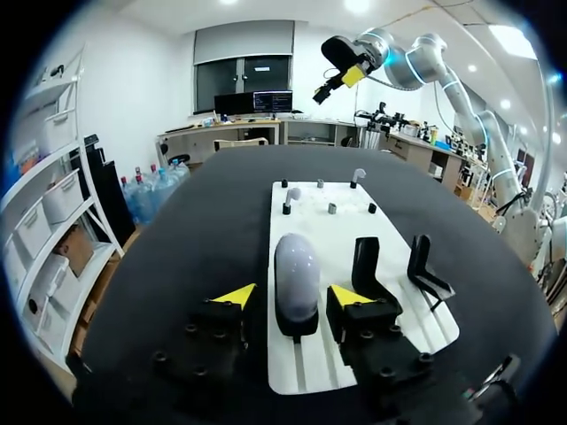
Question: What's the length of the vector from pixel x=241, y=175 to the white board at x=332, y=240?
A) 256 mm
B) 121 mm
Answer: A

Question: Checking: how far is pixel x=338, y=92 from the white earbud case at x=297, y=277?
A) 830 mm
B) 5929 mm
C) 3079 mm
D) 1599 mm
Answer: C

Question: Of the white earbud case at x=297, y=277 and the white board at x=332, y=240, which lies nearer to the camera?
A) the white earbud case
B) the white board
Answer: A

Question: distance from camera to pixel x=300, y=119?
A) 2145 mm
B) 761 mm
C) 3600 mm
D) 1277 mm
Answer: A

Question: Estimate depth: pixel x=205, y=202.
A) 128 mm
B) 278 mm
Answer: B

Question: Which one is less deep in the scene, pixel x=338, y=92 or pixel x=356, y=295?
A) pixel x=338, y=92
B) pixel x=356, y=295
Answer: B

Question: does the camera sit more than 5000 mm from pixel x=286, y=79
A) Yes
B) No
Answer: B

